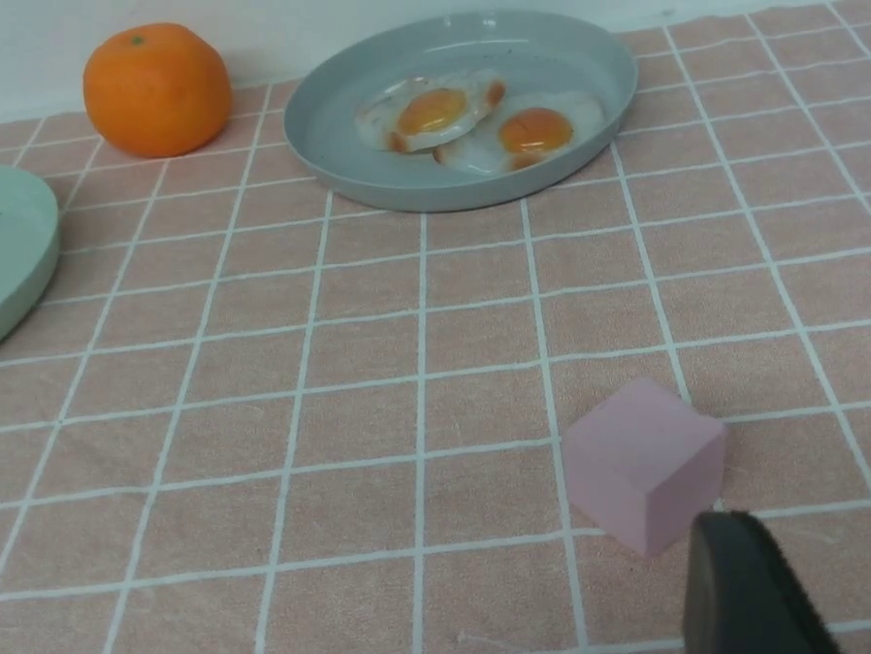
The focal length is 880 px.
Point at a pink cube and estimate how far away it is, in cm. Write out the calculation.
Location: (643, 447)
Edge pixels: (598, 524), (686, 405)
Size in pixels = √((686 − 598)² + (524 − 405)²) = 148 px
True size ≈ 4.6 cm
Depth = focal length × true size ÷ size in pixels = 880 × 4.6 ÷ 148 = 27.4 cm
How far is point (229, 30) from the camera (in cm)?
53.3
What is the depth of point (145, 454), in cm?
32.9
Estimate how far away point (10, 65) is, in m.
0.543
